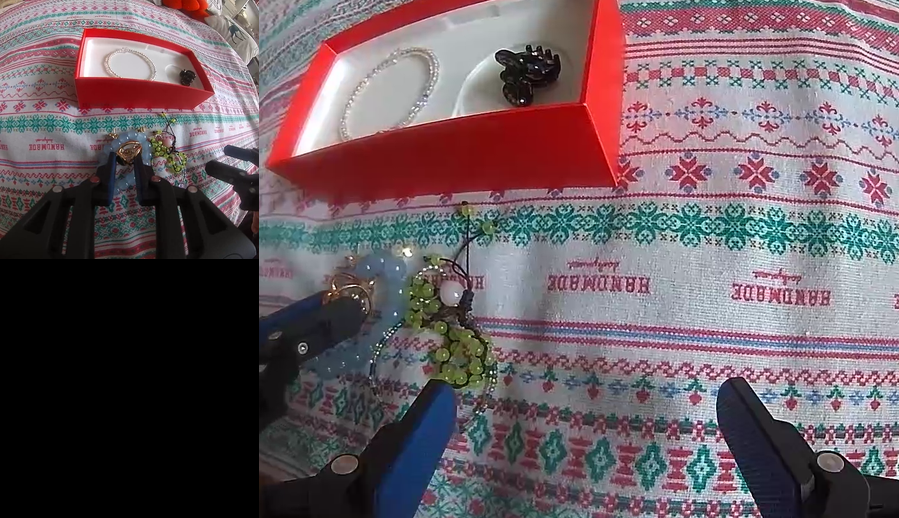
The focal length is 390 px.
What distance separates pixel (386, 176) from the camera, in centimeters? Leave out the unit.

17.2

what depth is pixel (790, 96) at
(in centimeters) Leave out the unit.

15.3

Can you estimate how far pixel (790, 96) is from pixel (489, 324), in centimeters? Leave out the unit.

17.2

